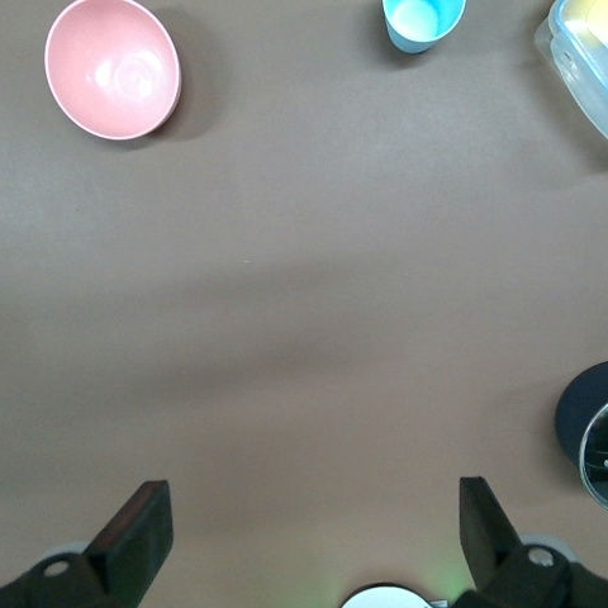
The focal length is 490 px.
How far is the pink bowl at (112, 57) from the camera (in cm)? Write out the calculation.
Physical size ~ 13.4 cm
Edges: (46, 69), (179, 69)
Size in the image = 179 - 46 = 133 px
Depth = focal length * physical size / size in the image = 490 * 13.4 / 133 = 49.4 cm
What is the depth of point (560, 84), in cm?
53.5
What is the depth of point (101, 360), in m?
0.618
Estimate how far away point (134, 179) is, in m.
0.566
